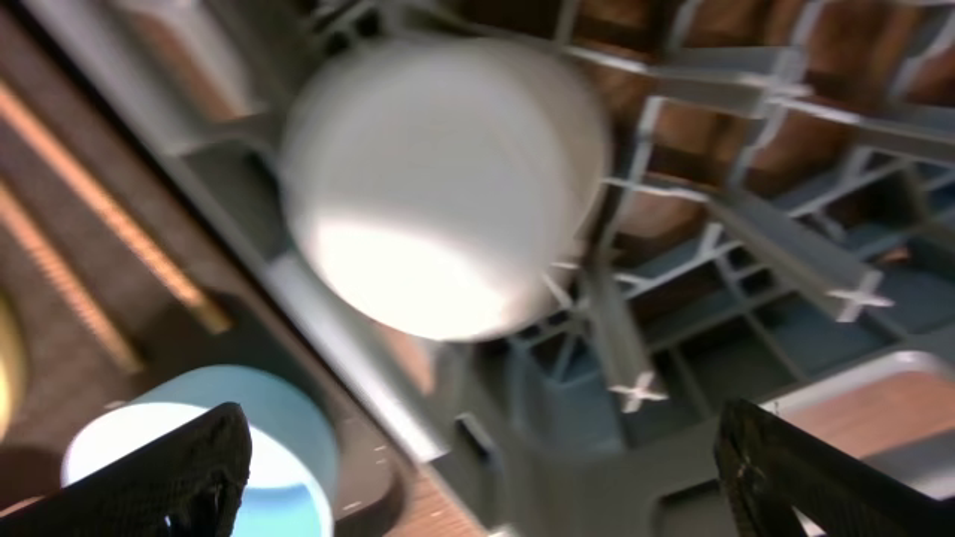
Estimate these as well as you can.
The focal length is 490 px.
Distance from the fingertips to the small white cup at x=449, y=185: 5 centimeters.
